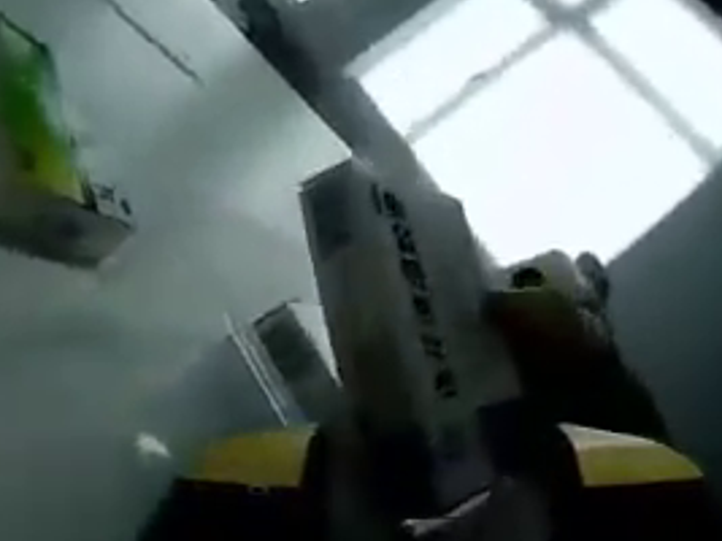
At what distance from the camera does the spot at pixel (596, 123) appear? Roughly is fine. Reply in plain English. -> The spot at pixel (596, 123) is at a depth of 2.2m.
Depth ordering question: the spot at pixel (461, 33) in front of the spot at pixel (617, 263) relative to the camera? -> No.
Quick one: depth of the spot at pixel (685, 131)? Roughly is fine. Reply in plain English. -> The camera is separated from the spot at pixel (685, 131) by 2.0m.
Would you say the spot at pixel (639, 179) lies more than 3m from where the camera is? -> No.
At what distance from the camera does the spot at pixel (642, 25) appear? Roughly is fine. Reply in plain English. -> From where the picture was taken, the spot at pixel (642, 25) is about 2.2m away.
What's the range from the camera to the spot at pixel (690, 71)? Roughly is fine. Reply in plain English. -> The camera sees the spot at pixel (690, 71) at a depth of 2.1m.
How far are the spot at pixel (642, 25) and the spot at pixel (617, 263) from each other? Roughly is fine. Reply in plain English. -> A string stretched from the spot at pixel (642, 25) to the spot at pixel (617, 263) would measure 1.1m.
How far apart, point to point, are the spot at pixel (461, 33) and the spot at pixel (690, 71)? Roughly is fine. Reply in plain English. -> The actual distance between the spot at pixel (461, 33) and the spot at pixel (690, 71) is close to 1.1m.
